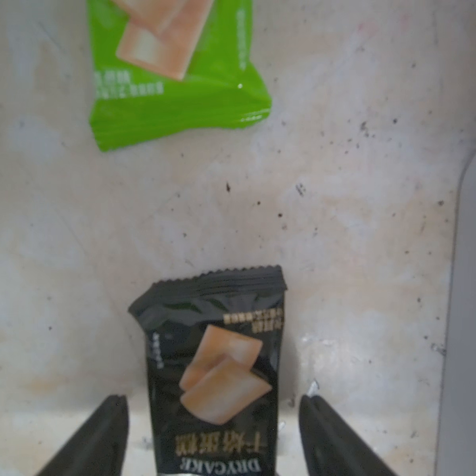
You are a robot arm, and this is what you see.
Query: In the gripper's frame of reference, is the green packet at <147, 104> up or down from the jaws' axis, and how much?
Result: up 87 mm
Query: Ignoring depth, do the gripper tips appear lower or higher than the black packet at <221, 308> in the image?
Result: lower
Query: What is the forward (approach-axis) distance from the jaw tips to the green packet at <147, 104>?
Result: around 18 mm
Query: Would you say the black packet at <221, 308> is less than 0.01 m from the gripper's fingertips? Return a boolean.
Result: false
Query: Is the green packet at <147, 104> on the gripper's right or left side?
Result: left
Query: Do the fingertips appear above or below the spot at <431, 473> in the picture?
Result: above
